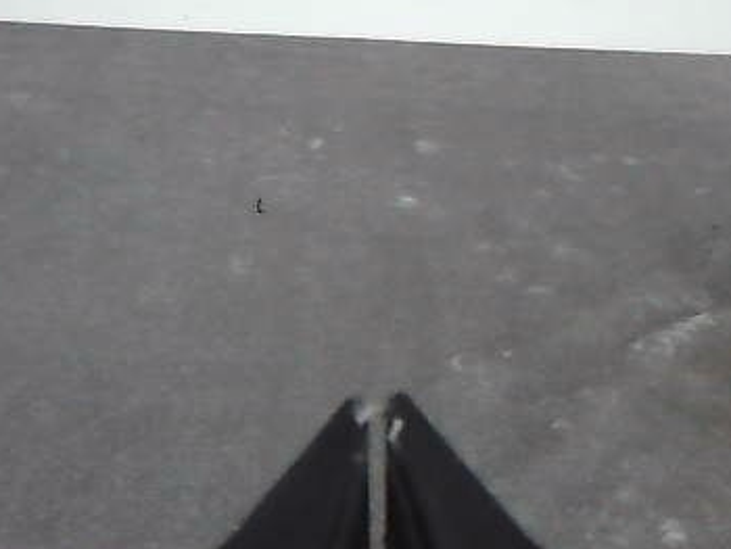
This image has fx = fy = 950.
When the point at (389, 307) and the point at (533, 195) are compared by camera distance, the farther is the point at (533, 195).
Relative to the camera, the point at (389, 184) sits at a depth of 50.6 centimeters.
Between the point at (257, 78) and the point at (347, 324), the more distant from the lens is the point at (257, 78).
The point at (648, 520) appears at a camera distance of 31.3 centimeters.
